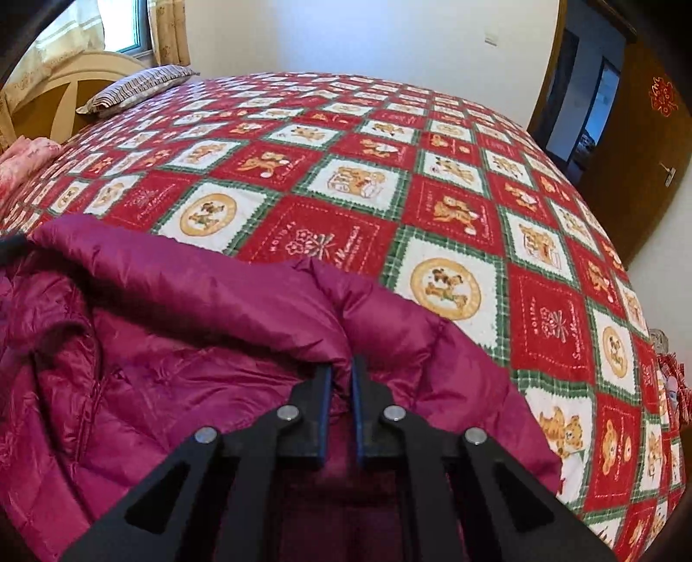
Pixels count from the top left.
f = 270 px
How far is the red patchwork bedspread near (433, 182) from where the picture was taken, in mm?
245 mm
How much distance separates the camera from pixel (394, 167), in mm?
256 mm
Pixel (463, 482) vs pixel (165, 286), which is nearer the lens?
pixel (463, 482)
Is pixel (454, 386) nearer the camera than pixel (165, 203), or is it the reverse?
pixel (454, 386)
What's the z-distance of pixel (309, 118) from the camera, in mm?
344 mm
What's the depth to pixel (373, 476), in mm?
81 mm
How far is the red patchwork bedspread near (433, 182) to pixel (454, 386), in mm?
220 mm
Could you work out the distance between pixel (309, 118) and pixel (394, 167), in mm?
195 mm
